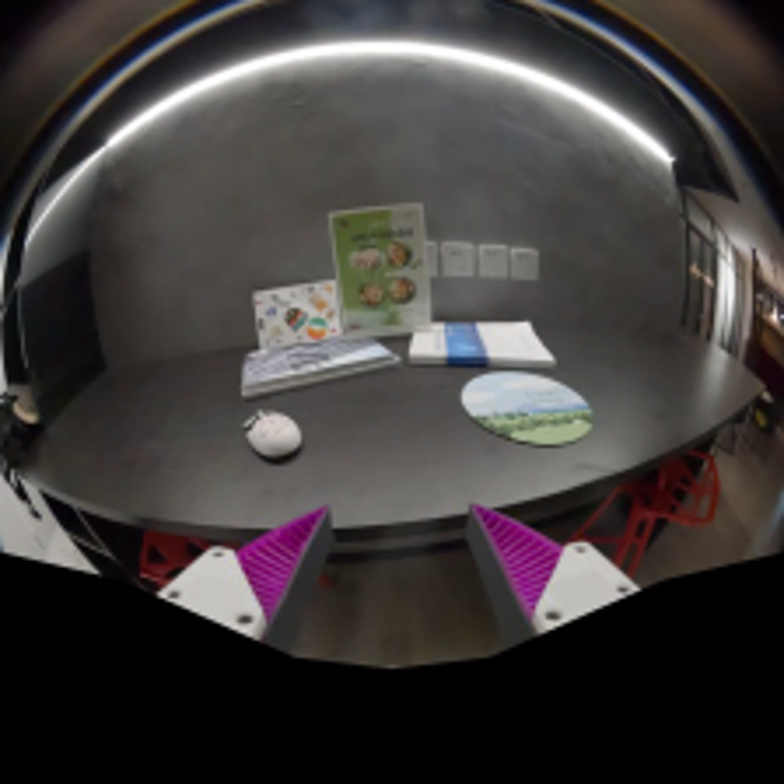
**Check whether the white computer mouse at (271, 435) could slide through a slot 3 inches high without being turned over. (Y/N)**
Y

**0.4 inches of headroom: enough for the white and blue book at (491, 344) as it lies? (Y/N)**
N

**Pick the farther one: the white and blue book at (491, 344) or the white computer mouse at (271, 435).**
The white and blue book

